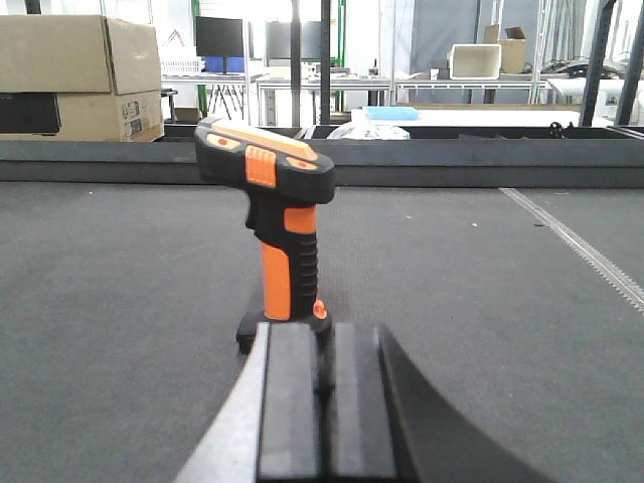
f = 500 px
Identify whichever of point <75, 16> and point <65, 281> lies farther from the camera. Answer: point <75, 16>
I'm trying to figure out if point <281, 177> or point <121, 29> is closer to the camera. Which? Answer: point <281, 177>
From the camera, how far is point <470, 341>? Answer: approx. 43.9 centimetres
What is the depth separation between point <379, 464> and point <356, 150>, the farther of the two? Answer: approx. 83.5 centimetres
Determine the distance from point <379, 464> to point <65, 281>. Answer: approx. 55.2 centimetres
